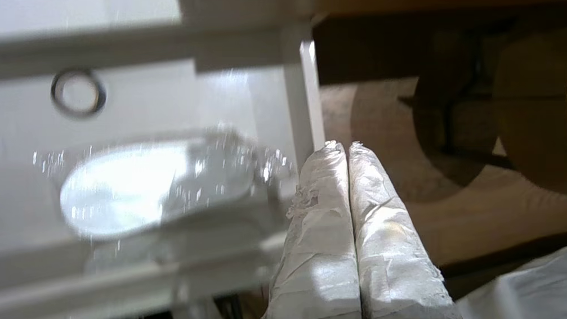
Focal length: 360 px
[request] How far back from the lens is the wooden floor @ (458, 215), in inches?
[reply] 42.8 inches
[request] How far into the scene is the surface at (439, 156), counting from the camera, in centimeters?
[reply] 104.3 centimeters
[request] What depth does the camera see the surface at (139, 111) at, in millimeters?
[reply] 550 millimeters
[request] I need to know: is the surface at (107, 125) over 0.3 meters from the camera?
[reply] yes
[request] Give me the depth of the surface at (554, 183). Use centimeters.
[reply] 54.7 centimeters
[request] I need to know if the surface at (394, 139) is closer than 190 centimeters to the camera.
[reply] yes
